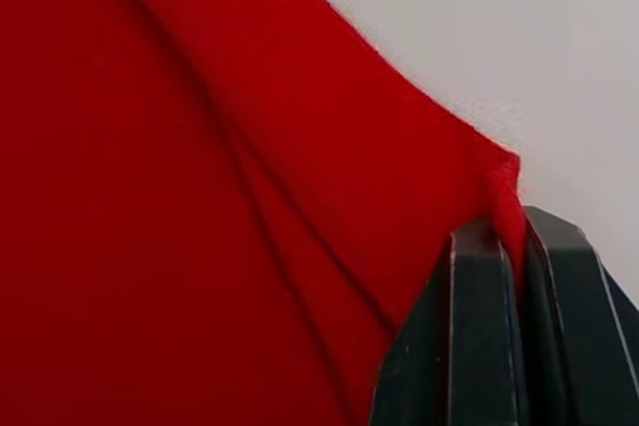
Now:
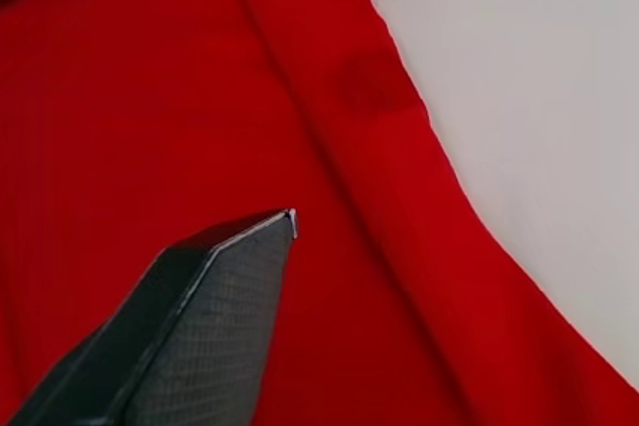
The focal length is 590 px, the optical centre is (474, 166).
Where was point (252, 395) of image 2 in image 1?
on the gripper
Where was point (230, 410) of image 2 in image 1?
on the gripper
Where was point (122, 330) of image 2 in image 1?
on the gripper
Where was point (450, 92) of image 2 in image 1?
out of view
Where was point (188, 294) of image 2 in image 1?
on the gripper
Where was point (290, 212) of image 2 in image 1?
on the gripper
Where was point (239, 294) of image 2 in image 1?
on the gripper
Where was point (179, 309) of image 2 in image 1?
on the gripper
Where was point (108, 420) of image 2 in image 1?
on the gripper
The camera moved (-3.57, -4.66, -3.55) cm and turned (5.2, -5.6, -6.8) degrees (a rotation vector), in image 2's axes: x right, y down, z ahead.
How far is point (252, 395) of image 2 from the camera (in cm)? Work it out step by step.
Same point in image 1: it moves with the camera, so can't triangulate
Depth ≈ 8.2 cm
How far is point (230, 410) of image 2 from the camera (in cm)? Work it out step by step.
Same point in image 1: it moves with the camera, so can't triangulate
Depth ≈ 7.3 cm
